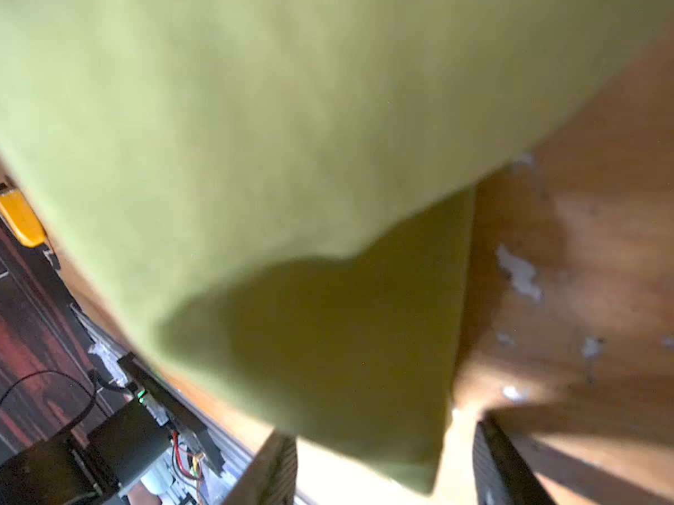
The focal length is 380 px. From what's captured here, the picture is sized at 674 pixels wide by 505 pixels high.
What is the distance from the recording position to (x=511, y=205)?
60 mm

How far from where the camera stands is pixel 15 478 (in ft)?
1.15

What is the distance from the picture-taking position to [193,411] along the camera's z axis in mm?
377

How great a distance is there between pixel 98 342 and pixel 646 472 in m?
0.72

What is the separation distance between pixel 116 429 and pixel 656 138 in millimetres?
469

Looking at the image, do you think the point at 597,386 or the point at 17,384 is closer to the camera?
the point at 597,386

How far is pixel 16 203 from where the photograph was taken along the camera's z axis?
1.367 feet

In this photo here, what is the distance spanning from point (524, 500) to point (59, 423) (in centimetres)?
79.6

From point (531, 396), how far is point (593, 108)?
58 mm

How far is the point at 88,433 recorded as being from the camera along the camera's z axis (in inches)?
15.74

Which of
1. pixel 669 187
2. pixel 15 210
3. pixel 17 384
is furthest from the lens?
pixel 17 384

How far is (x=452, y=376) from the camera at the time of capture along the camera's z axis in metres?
0.09

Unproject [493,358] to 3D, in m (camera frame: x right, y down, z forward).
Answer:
(0.035, 0.022, 0.080)

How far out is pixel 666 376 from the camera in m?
0.06

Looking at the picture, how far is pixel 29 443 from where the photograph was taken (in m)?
0.65

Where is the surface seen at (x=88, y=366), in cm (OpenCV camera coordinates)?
(-40.3, 17.2, 68.4)

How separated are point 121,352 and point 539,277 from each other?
0.56 m

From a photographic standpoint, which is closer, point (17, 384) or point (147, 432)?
point (147, 432)

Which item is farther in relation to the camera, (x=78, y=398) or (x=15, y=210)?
(x=78, y=398)

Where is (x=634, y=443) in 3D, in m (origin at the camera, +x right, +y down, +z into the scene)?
(0.056, 0.034, 0.066)

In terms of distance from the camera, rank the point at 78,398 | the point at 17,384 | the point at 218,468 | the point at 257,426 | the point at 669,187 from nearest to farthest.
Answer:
the point at 669,187
the point at 257,426
the point at 218,468
the point at 17,384
the point at 78,398

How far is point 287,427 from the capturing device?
9.6cm

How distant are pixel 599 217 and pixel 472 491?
9.7cm
